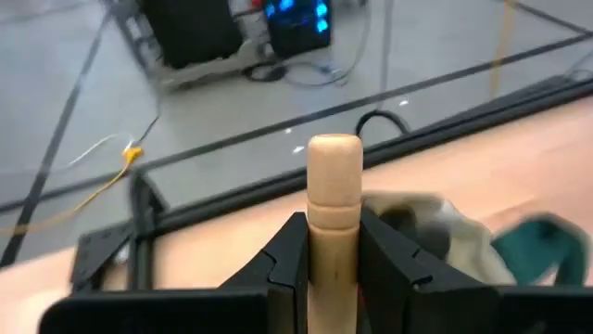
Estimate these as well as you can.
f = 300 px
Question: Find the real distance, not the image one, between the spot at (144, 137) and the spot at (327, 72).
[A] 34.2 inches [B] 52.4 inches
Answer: B

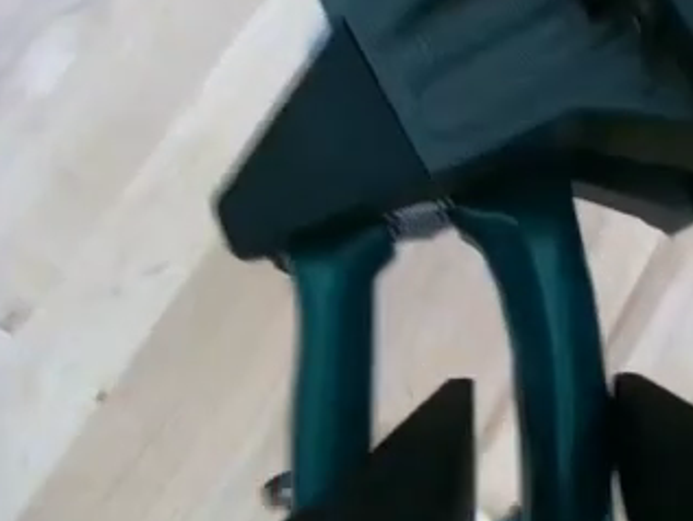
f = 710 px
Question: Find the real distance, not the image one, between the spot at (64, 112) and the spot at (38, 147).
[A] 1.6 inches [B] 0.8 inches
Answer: B

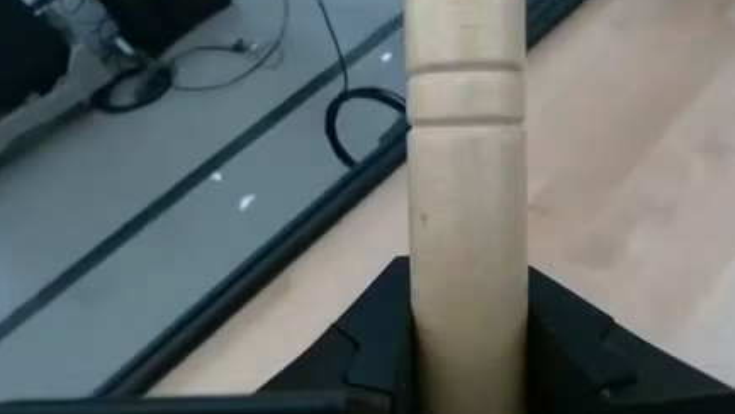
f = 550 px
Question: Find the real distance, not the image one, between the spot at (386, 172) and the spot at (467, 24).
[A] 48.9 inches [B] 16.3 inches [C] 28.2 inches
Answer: B

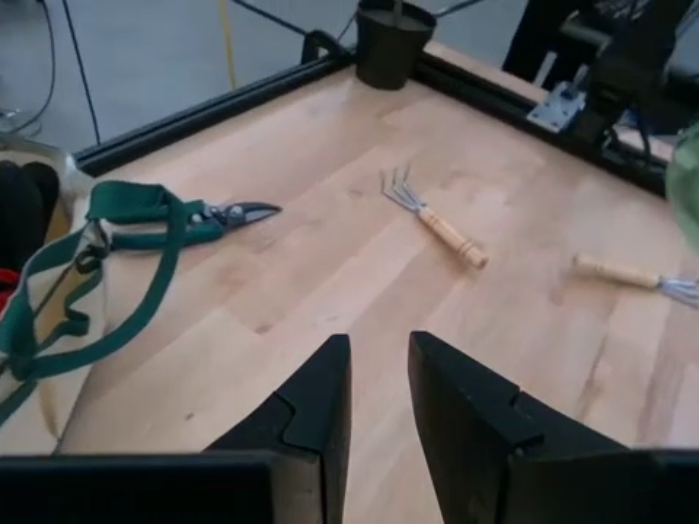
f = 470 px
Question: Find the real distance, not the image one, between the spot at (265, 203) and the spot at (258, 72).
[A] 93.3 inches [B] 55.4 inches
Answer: A

